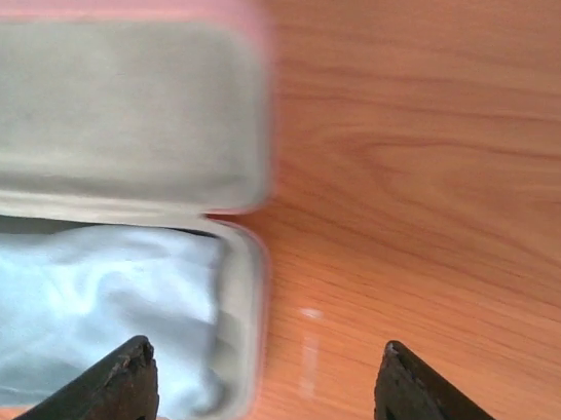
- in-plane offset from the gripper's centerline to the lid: Left by 61 millimeters, then up by 45 millimeters
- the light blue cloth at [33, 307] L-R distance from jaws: Left by 81 millimeters
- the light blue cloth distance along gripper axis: 37 millimeters
